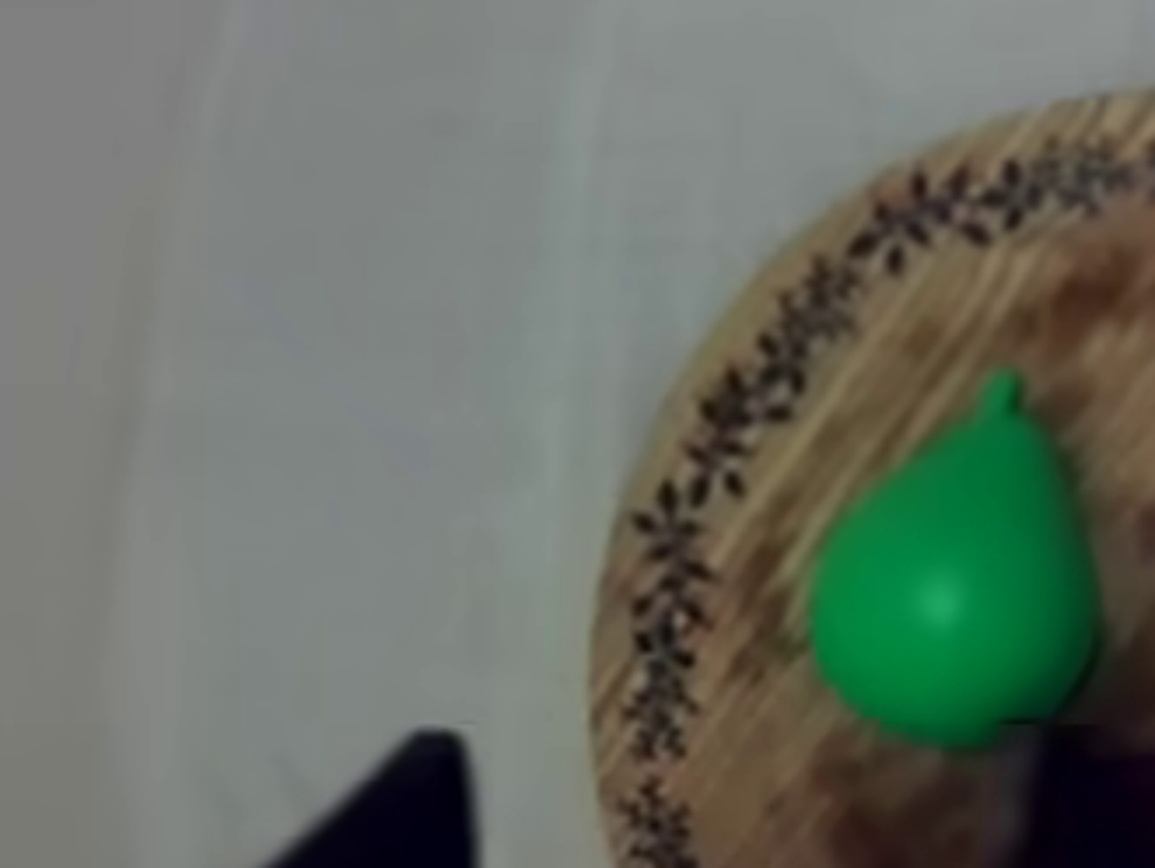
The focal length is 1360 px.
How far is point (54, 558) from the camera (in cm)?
49.1
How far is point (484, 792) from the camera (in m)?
0.431
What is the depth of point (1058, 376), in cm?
35.4
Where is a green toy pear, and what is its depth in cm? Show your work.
Location: (957, 593)
Edges: (848, 705), (1072, 499)
Size in the image = √((1072 − 848)² + (705 − 499)²) = 304 px
True size ≈ 7.3 cm
Distance from the camera = focal length × true size / size in the image = 1360 × 7.3 / 304 = 32.7 cm
